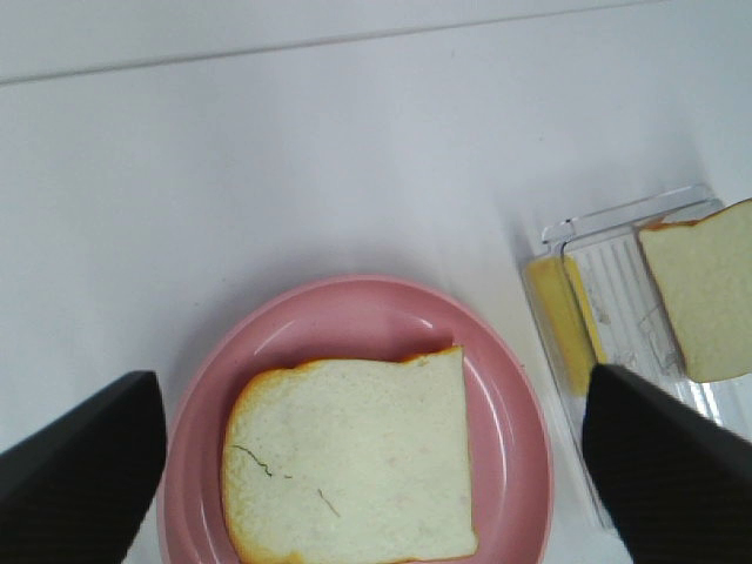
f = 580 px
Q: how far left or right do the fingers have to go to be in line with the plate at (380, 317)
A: 6 millimeters right
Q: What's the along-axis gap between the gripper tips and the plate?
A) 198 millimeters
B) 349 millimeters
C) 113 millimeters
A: A
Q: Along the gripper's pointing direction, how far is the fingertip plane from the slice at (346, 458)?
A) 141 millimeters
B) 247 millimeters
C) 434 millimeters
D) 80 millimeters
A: A
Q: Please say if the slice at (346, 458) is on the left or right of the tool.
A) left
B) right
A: A
